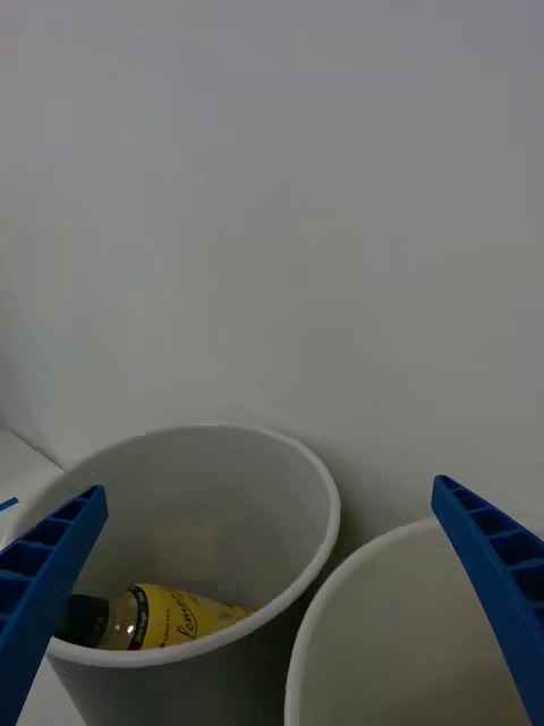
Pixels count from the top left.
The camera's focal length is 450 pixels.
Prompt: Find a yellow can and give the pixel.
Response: (x=171, y=615)

